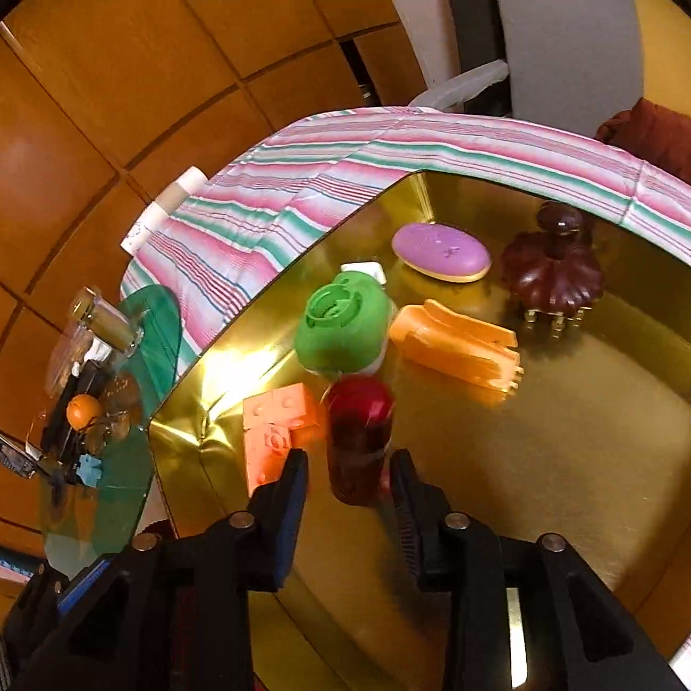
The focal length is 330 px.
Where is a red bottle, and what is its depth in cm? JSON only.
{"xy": [360, 436], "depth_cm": 10.5}
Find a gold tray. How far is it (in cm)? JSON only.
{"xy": [615, 452], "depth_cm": 11.5}
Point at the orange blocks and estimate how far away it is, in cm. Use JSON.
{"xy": [272, 426], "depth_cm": 17.3}
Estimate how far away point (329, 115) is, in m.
0.52
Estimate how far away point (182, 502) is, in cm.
15.5
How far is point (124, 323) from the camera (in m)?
0.33
